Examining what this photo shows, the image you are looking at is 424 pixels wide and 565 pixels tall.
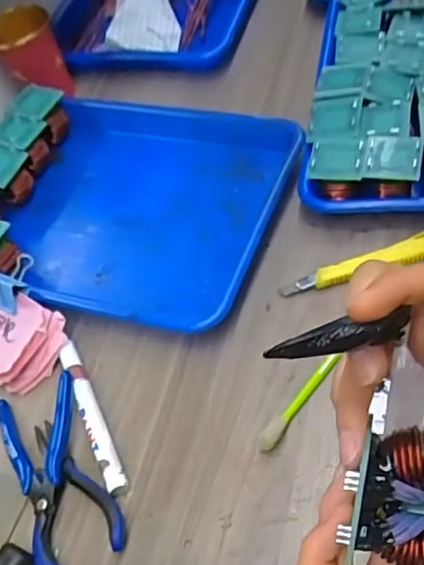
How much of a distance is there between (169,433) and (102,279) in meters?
0.17

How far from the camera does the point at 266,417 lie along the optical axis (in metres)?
0.41

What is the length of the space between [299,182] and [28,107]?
30.9cm

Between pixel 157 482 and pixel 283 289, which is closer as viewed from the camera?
pixel 157 482

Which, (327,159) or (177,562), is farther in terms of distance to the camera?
(327,159)

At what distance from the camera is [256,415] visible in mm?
411

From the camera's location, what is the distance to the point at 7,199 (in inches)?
24.05

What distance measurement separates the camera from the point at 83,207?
60.5 centimetres

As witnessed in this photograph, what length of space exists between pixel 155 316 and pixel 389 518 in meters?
0.30

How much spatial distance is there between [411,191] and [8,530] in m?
0.40

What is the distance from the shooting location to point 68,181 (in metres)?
0.64

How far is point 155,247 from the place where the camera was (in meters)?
0.55

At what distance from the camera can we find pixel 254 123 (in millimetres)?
586

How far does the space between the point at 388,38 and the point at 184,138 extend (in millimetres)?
223

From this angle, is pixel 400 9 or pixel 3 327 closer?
pixel 3 327

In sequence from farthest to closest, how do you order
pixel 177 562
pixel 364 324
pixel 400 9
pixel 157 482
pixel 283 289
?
1. pixel 400 9
2. pixel 283 289
3. pixel 157 482
4. pixel 177 562
5. pixel 364 324

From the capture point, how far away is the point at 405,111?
0.51 metres

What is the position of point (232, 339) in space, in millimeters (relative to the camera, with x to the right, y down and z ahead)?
(17, 47, 459)

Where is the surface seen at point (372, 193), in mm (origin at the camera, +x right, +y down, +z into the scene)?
(135, -74, 476)

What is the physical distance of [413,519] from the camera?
176 mm

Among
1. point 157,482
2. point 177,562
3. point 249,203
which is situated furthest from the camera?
point 249,203

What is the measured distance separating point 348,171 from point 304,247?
7.3 centimetres

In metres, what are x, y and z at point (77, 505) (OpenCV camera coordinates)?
(-0.096, 0.159, 0.395)
